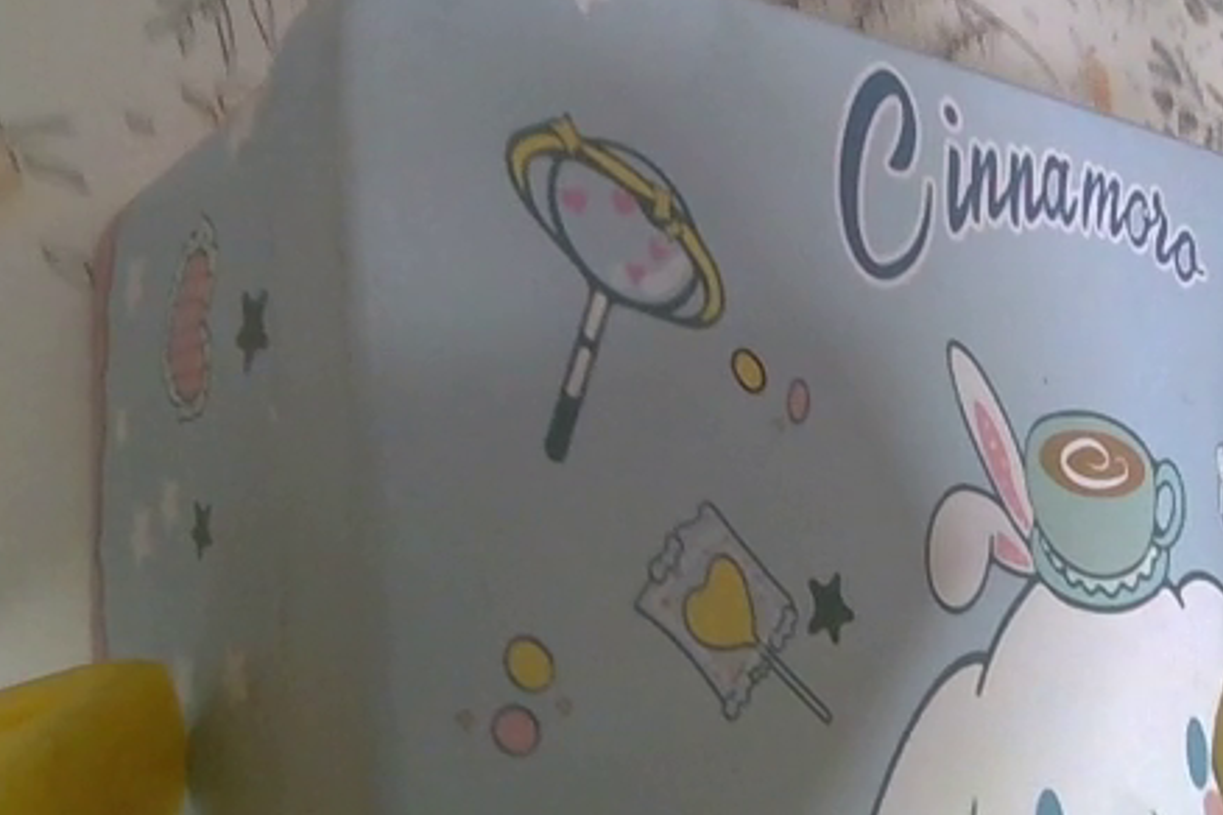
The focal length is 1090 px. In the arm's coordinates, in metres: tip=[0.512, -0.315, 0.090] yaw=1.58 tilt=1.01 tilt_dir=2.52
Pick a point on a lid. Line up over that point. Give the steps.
Lid: at (705, 475)
Going straight down, the gripper lands at: (706, 706)
Offset right in the image: about -0.009 m
Offset up in the image: about 0.018 m
Image right, in the arm's axes = (cos(yaw), sin(yaw)) = (cos(1.58), sin(1.58)) = (-0.009, 1.000)
Image up, in the arm's axes = (-sin(yaw), cos(yaw)) = (-1.000, -0.009)
Move = offset right * image right + offset up * image up = -0.009 * (-0.009, 1.000) + 0.018 * (-1.000, -0.009) = (-0.018, -0.009) m
Target = tip + move = (0.512, -0.315) + (-0.018, -0.009) = (0.494, -0.324) m
Distance to move = sqrt((-0.018)^2 + (-0.009)^2) = 0.02012 m
Lined up before the move (within 0.02 m)? 0.02012 >= 0.02, so no
